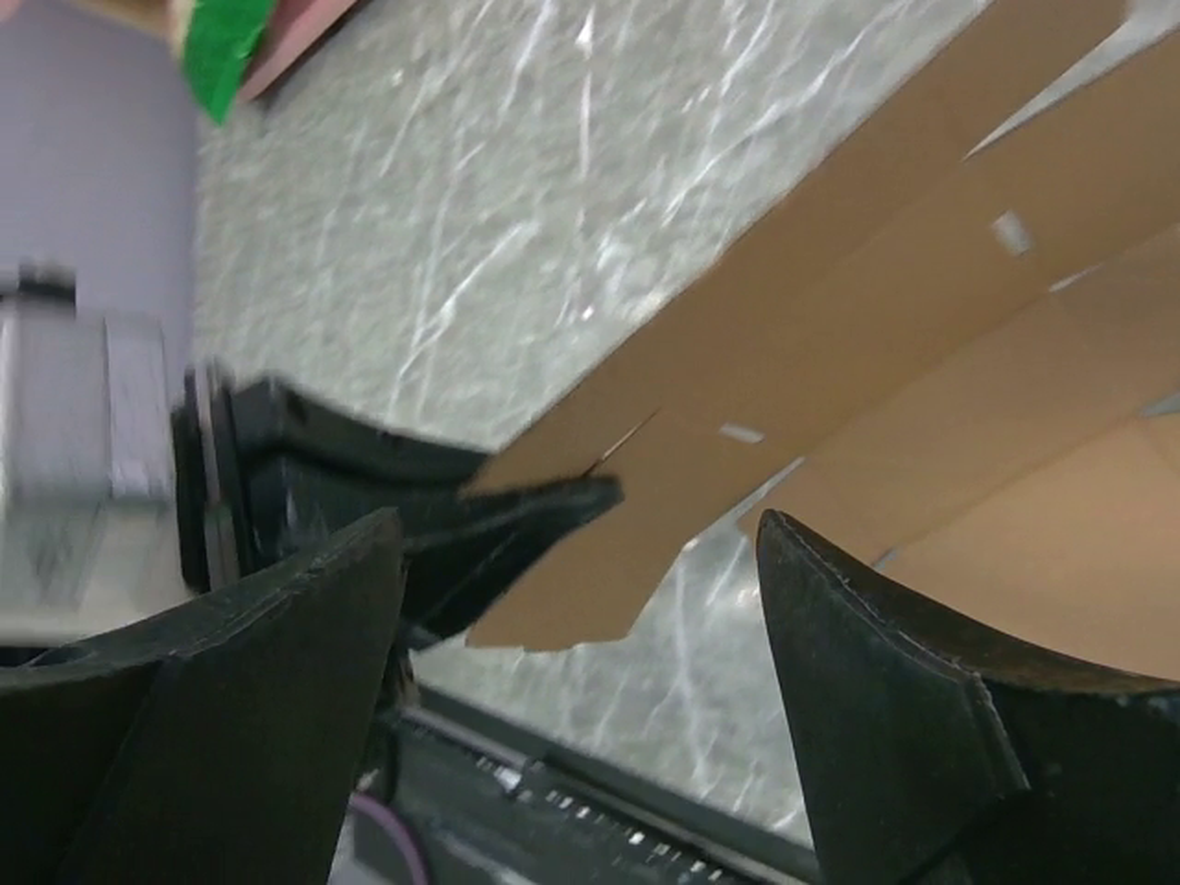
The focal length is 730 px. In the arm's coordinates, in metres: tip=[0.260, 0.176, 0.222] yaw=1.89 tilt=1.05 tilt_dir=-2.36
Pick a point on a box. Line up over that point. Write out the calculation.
Box: pixel (935, 340)
Going straight down, the gripper lands at: (885, 486)
Error right in the image ≈ 0.028 m
Error up in the image ≈ 0.055 m
Image right, in the arm's axes = (cos(yaw), sin(yaw)) = (cos(1.89), sin(1.89)) = (-0.314, 0.949)
Image up, in the arm's axes = (-sin(yaw), cos(yaw)) = (-0.949, -0.314)
Move = error right · image right + error up · image up = 0.028 · (-0.314, 0.949) + 0.055 · (-0.949, -0.314) = (-0.061, 0.009) m
Goal = tip + move = (0.260, 0.176) + (-0.061, 0.009) = (0.199, 0.185) m
Length of the move = √((-0.061)² + 0.009²) = 0.062 m
Lined up before moving (within 0.02 m)? 0.062 ≥ 0.02, so no
